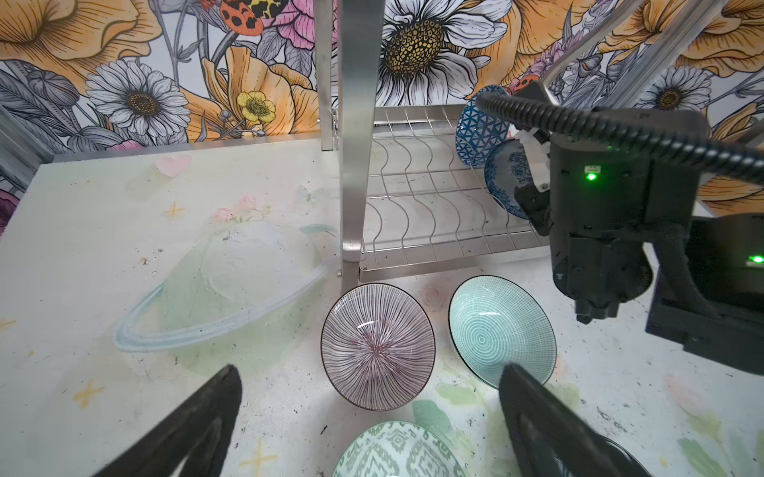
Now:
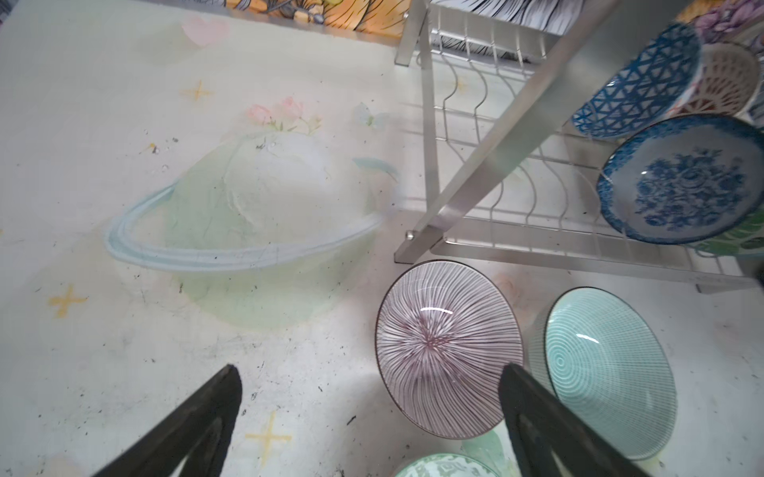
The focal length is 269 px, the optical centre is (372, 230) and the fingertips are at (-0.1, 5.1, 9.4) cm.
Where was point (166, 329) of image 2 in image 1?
[168, 395]
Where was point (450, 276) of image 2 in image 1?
[376, 295]
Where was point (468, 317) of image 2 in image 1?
[400, 323]
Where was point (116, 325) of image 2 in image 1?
[128, 402]
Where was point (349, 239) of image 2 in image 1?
[303, 290]
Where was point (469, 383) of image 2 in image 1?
[405, 372]
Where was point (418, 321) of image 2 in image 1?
[364, 337]
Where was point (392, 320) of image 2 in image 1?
[340, 340]
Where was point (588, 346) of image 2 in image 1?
[500, 321]
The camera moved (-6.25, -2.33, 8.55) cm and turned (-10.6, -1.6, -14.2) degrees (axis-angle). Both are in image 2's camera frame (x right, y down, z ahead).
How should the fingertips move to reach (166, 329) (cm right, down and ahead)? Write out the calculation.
Match in image 1: (168, 395)
Lens distortion: small, but non-square pixels can throw off triangulation
Estimated depth: about 21.5 cm
Right of the camera: about -16.5 cm
Down from the camera: about 7.5 cm
From the fingertips = (right, down, depth) - fingertips = (-16.5, 7.5, 21.5) - (-0.1, 5.1, 9.4) = (-16.4, 2.4, 12.1) cm
Between the fingers? no
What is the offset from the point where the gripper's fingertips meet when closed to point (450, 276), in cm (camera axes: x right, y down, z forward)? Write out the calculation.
Match in image 1: (376, 295)
Lens distortion: small
Corrected for the turn = (376, 295) rotated by (10.6, 1.6, 14.2) degrees = (374, 244)
Disparity in x = 374 - 450 = -76 px
Pixels from centre = 374 - 372 = 2 px
Depth = (focal length * move right - pixels from centre * move ahead) / disparity = (269 * (-6.25) - 2 * 8.55) / (-76) = (-1681.25 - 17.1) / (-76) = -1698.35 / (-76) = 22.3 cm
Right of the camera = (x - centre x) * depth / focal length = (450 - 372) * 22.3 / 269 = 6.5 cm
Down from the camera = (y - centre y) * depth / focal length = (276 - 230) * 22.3 / 269 = 3.8 cm
From the fingertips = (right, down, depth) - fingertips = (6.5, 3.8, 22.3) - (-0.1, 5.1, 9.4) = (6.6, -1.3, 12.9) cm
Between the fingers? no
